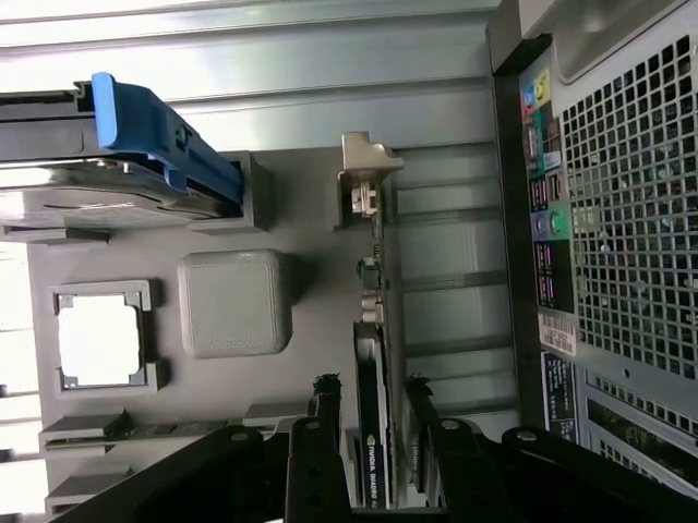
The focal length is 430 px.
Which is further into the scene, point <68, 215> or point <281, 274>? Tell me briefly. Checking point <68, 215> against point <281, 274>, the farther from the camera turns out to be point <68, 215>.
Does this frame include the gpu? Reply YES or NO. YES
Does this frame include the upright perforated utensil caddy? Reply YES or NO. NO
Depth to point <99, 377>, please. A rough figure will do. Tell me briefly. The distance between the lens and point <99, 377> is 24 centimetres.
